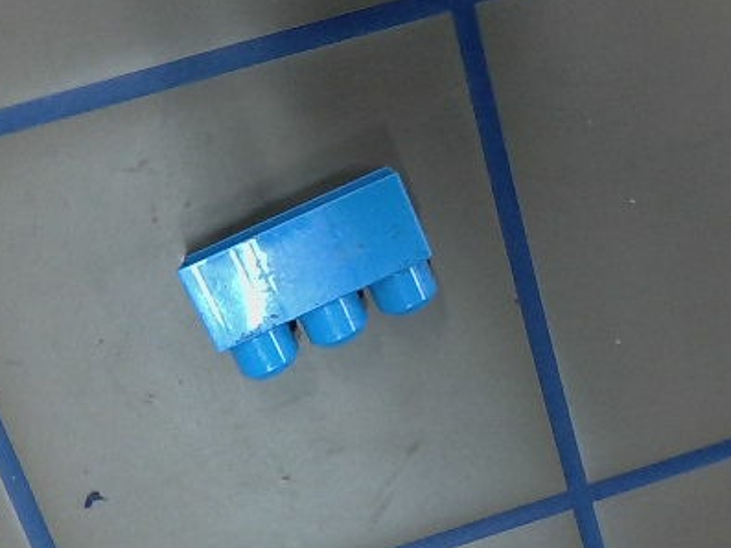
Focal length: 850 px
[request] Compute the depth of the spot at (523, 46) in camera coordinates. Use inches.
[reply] around 14.2 inches
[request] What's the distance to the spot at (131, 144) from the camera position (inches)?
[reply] around 13.9 inches
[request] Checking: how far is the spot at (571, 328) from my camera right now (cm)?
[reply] around 38.5 centimetres
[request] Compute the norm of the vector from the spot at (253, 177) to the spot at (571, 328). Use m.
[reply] around 0.157 metres
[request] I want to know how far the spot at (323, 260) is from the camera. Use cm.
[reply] around 33.8 centimetres
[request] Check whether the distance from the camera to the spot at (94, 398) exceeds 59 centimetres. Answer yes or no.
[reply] no
